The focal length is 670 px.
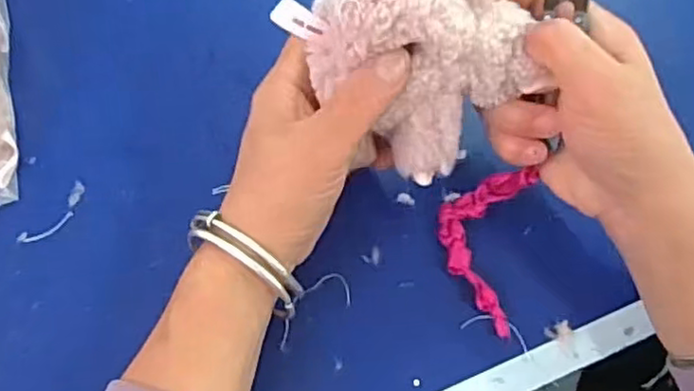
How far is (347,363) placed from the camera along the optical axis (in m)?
0.360

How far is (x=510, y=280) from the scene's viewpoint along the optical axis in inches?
14.94

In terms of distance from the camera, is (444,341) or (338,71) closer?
(338,71)

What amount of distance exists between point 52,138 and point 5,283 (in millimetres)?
91

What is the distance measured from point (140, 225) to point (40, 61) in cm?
14.2

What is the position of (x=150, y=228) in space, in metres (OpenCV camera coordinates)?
(-0.112, 0.019, 0.382)

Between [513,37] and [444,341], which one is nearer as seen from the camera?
[513,37]

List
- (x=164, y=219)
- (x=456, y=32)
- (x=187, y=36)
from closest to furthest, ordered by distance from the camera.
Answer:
1. (x=456, y=32)
2. (x=164, y=219)
3. (x=187, y=36)

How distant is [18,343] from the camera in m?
0.361

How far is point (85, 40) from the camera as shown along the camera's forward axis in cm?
44.4

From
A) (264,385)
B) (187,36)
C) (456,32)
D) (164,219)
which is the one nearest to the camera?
(456,32)

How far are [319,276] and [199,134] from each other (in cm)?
11.6

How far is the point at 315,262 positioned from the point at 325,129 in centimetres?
10.1

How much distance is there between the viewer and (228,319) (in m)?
0.310

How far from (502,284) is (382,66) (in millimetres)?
150

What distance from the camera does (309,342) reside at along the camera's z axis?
0.362 meters

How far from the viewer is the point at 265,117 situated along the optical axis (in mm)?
329

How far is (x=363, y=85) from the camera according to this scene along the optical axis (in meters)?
0.301

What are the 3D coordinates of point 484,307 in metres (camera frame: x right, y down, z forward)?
(0.075, 0.061, 0.368)

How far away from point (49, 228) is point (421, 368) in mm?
224

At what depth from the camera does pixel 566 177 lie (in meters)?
0.342

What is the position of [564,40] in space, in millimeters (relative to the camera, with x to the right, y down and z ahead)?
(96, -69, 298)

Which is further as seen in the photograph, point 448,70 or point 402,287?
point 402,287
